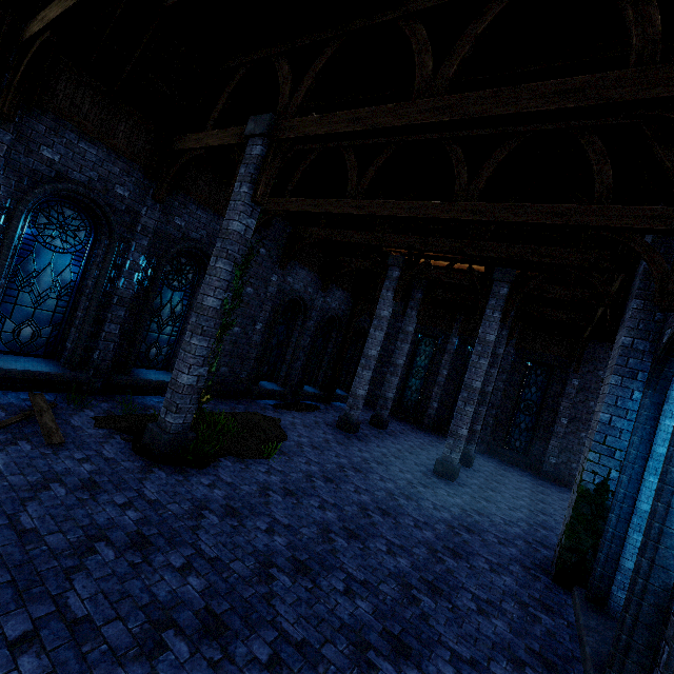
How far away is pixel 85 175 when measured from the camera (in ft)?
24.9

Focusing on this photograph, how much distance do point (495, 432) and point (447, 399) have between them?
294 centimetres

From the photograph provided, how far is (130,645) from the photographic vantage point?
3.00m

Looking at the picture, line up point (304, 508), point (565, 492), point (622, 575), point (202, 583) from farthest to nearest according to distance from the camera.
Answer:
1. point (565, 492)
2. point (304, 508)
3. point (622, 575)
4. point (202, 583)

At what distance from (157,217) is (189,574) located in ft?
27.5

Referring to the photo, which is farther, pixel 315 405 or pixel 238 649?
pixel 315 405

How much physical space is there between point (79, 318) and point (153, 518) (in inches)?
227

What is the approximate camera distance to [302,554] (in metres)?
4.98

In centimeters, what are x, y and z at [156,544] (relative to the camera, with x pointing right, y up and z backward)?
(-229, -264, -427)

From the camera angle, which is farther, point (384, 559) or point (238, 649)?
point (384, 559)

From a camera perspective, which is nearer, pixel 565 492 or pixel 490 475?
pixel 490 475

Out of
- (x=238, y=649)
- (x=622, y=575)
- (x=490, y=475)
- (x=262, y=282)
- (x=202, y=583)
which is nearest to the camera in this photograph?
(x=238, y=649)

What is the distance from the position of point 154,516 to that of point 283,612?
2.28 m

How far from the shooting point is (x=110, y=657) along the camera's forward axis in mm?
2852

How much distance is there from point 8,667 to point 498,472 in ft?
51.0

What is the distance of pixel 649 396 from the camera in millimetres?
4996

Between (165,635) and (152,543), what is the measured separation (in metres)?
1.32

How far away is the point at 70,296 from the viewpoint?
27.0 ft

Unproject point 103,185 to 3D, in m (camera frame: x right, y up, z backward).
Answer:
(-5.48, 3.55, -7.91)

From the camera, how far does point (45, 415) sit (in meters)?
6.49

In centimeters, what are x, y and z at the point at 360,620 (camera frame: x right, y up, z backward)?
(29, -344, -408)

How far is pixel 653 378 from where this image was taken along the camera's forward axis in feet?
16.3

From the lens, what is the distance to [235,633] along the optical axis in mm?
3420
